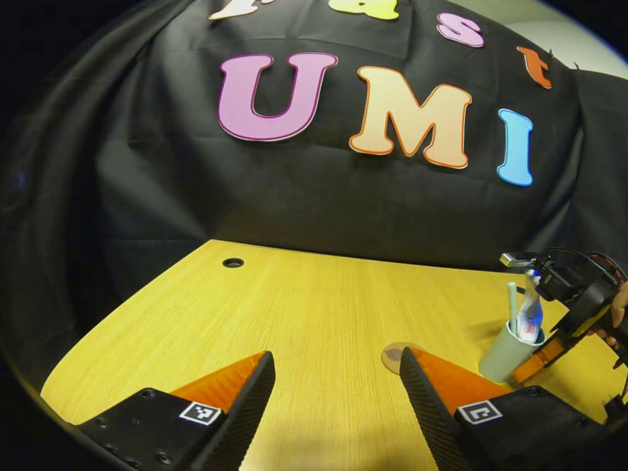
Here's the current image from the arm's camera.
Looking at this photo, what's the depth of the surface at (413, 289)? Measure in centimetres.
Approx. 54.7 centimetres
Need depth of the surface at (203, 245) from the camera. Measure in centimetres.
Approx. 66.3 centimetres
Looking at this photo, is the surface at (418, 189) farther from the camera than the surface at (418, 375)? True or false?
True
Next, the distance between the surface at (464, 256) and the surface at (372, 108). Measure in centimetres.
Approx. 58.5 centimetres
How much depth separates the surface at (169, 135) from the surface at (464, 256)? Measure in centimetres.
Approx. 16.8 centimetres
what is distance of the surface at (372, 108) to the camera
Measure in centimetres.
Approx. 52.2 centimetres
